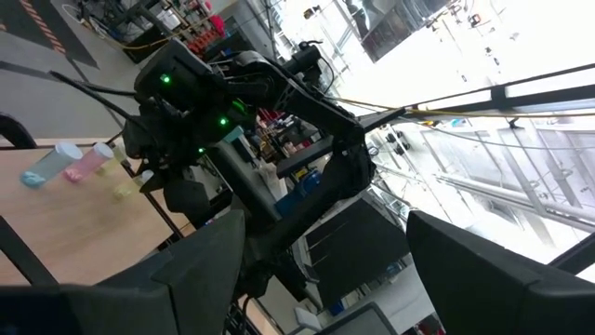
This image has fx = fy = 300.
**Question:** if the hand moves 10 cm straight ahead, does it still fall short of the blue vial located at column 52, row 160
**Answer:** Yes.

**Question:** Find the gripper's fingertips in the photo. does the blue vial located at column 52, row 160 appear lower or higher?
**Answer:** Higher.

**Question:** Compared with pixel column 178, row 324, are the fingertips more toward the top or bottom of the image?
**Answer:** Top.

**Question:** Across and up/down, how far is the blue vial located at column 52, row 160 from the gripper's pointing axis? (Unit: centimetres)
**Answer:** 29.2 cm to the left, then 4.9 cm down.

